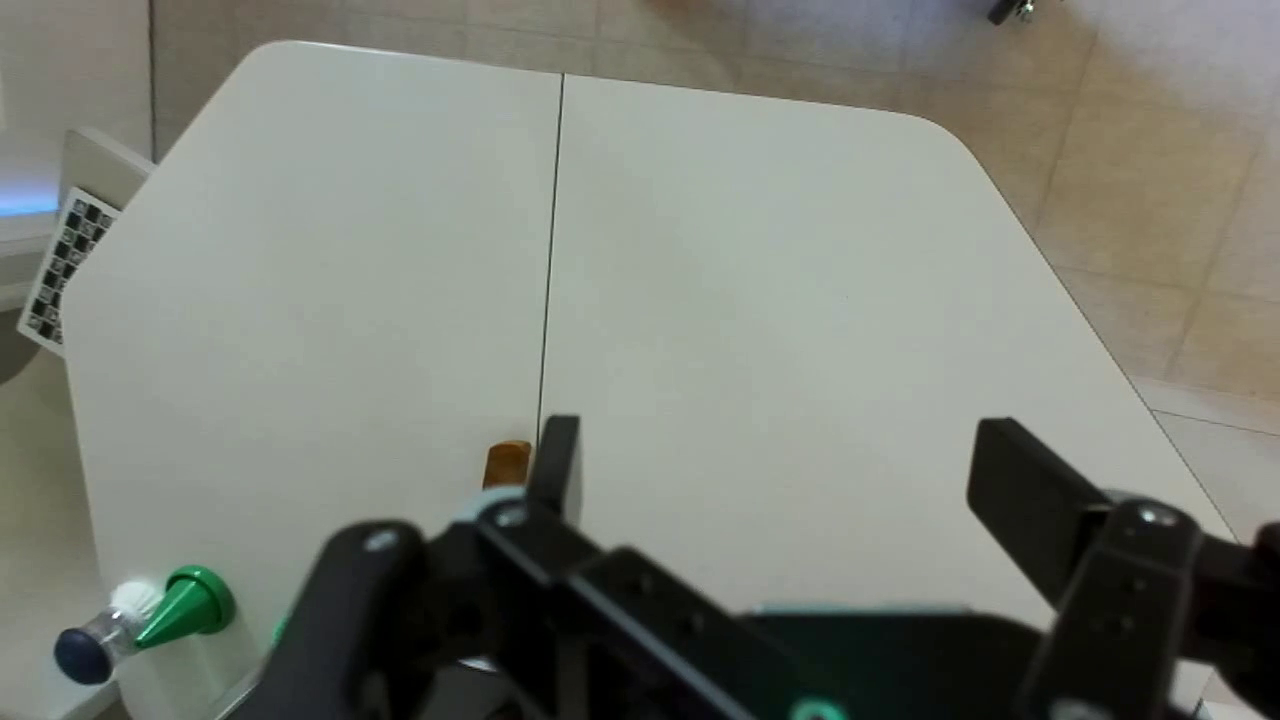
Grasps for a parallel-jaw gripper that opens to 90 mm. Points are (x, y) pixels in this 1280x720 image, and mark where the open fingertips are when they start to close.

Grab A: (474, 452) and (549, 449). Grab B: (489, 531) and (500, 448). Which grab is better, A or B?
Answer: A

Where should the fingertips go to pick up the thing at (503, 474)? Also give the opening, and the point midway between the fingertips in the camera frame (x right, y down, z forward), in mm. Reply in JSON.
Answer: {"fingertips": [[483, 448], [537, 469]], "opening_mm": 44, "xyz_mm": [-98, 71, 541]}

